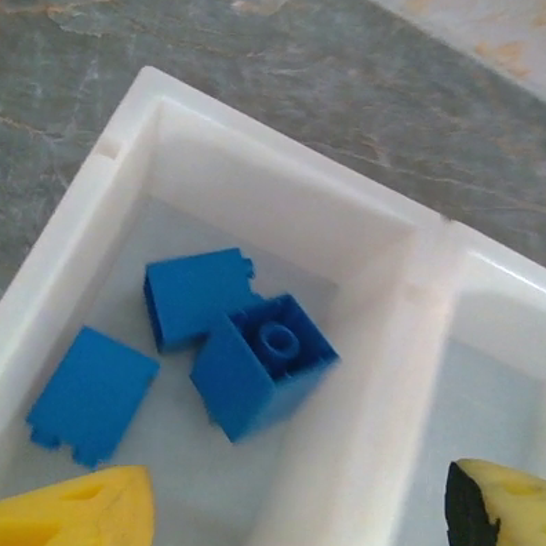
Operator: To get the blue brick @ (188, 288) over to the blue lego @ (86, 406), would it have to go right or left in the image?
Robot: Left.
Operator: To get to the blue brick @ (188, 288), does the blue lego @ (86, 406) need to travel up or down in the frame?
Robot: Up.
